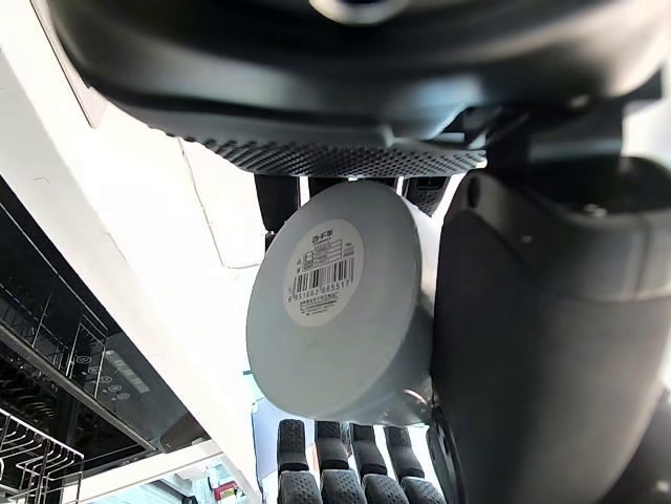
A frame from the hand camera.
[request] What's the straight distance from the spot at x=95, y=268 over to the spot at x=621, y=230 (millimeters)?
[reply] 330 millimeters
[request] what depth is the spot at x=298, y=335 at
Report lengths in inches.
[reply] 3.5 inches
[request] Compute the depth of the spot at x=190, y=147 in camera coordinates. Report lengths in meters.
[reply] 0.708 meters
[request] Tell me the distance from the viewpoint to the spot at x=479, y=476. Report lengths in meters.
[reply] 0.061 meters
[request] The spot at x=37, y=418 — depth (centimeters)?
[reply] 42.0 centimeters
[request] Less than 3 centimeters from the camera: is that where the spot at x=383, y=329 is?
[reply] No
